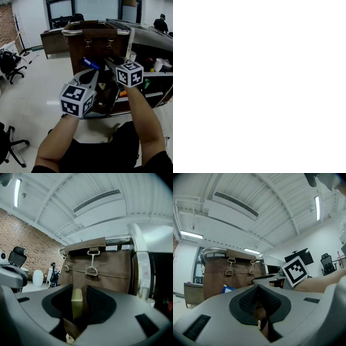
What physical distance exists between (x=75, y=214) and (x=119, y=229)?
6.216 ft

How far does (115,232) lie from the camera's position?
200.7 cm

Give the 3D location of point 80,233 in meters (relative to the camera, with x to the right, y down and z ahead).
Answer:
(-0.291, -1.316, 2.372)

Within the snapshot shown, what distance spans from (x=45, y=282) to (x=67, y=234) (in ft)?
9.464

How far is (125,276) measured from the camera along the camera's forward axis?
3.69 inches

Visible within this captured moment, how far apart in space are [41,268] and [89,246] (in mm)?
2824

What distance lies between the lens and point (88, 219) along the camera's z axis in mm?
1388

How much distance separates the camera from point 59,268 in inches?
109.04

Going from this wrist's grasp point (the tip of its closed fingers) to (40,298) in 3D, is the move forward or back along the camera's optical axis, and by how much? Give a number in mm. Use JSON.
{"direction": "back", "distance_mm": 72}

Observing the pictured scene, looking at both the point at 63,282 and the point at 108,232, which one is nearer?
the point at 63,282

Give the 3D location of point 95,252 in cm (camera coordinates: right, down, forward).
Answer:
(2.3, -1.7, 13.0)

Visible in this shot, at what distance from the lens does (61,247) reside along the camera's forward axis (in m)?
2.882

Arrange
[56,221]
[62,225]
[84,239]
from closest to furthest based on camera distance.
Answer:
[56,221]
[62,225]
[84,239]

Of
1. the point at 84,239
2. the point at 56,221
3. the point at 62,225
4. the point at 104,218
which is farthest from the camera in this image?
the point at 84,239

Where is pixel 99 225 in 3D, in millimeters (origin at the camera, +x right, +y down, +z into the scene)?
(500, -1242, 1648)

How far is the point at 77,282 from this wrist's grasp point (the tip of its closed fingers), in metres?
0.047

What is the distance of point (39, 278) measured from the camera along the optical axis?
1.480 meters

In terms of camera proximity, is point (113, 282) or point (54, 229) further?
point (54, 229)

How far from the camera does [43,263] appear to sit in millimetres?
1985

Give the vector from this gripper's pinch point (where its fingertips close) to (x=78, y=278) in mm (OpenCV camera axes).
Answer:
(-5, 7, 46)

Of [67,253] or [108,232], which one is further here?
[108,232]

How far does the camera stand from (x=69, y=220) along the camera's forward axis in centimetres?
176.3

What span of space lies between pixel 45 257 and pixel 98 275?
2859 millimetres

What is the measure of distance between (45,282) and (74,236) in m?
2.914

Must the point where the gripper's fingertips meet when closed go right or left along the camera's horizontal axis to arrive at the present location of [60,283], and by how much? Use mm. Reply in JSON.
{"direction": "left", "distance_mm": 87}

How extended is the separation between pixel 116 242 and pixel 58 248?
318.4cm

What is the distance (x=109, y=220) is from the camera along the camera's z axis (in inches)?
55.06
